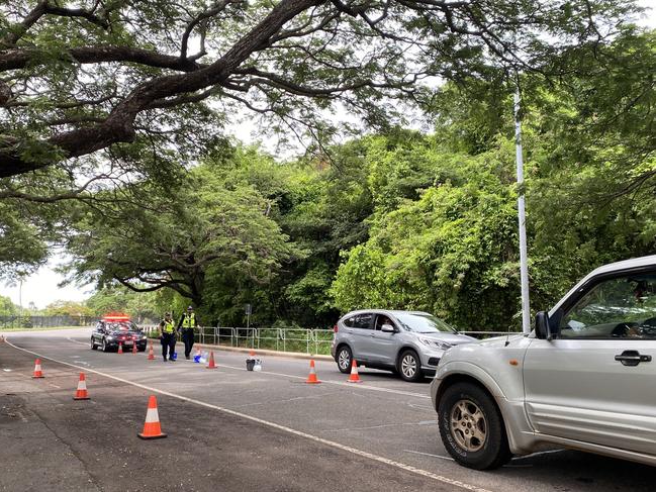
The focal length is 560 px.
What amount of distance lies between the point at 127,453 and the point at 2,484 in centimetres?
132

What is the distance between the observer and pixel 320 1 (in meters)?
8.97

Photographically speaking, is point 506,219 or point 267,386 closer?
point 267,386

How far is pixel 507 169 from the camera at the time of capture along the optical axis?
67.2 feet

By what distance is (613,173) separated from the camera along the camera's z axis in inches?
433

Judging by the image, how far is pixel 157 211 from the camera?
19.4 m

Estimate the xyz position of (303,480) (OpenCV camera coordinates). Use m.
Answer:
(-0.22, 2.15, 5.13)

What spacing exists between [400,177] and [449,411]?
75.6 ft

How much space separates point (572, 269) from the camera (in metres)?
17.9

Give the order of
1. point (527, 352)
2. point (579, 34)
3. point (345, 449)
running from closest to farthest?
point (527, 352), point (345, 449), point (579, 34)

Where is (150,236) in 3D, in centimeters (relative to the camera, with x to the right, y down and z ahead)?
(-677, -35, 2127)

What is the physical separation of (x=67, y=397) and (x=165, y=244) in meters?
21.1

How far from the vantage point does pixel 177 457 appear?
19.8 ft

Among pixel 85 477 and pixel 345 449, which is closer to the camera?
pixel 85 477

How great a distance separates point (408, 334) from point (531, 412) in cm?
805

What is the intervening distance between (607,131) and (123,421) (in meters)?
9.58

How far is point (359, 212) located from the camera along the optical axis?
3238 cm

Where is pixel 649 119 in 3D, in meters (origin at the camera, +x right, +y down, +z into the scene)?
(5.10, -2.00, 8.87)

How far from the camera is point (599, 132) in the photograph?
9754 mm

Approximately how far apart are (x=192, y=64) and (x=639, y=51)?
23.8ft

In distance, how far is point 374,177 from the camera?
29049 mm

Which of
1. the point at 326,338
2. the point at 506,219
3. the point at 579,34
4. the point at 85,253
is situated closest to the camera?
the point at 579,34

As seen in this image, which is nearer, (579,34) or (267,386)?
(579,34)
